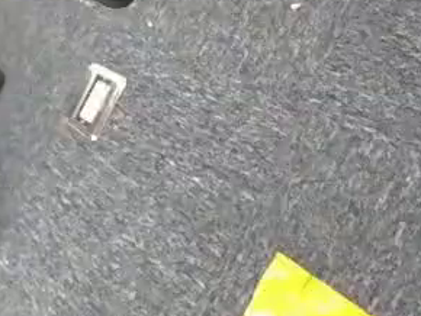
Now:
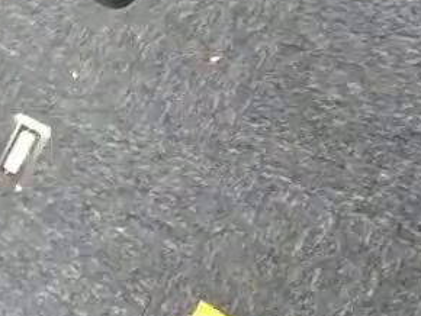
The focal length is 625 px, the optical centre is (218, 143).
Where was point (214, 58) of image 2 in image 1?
[294, 5]
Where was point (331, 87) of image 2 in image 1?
out of view
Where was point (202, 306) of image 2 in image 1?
[279, 258]
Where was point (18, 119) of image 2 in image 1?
[93, 69]
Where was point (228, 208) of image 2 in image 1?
[308, 158]
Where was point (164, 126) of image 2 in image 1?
[241, 76]
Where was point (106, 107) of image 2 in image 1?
[182, 57]
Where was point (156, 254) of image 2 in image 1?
[232, 204]
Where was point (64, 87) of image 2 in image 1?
[140, 37]
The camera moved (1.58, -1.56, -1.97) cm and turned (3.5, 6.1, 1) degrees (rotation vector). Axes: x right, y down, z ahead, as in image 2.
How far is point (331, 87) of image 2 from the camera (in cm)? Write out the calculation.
Match in image 1: out of view, so can't triangulate
Estimated depth ≈ 73.3 cm
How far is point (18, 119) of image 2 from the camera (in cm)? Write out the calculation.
Match in image 1: (93, 69)
Lens distortion: small
Without the rotation = (93, 69) rotated by (-3.5, -6.1, -1) degrees = (22, 109)
Shift in y = 109 − 119 = -10 px
Pixels from centre = 109 − 143 = -34 px
Depth = (focal length × move down − pixels from centre × move ahead) / shift = (625 × (-1.56) − (-34) × (-1.97)) / (-10) = (-975 − 66.98) / (-10) = -1041.98 / (-10) = 104.2 cm
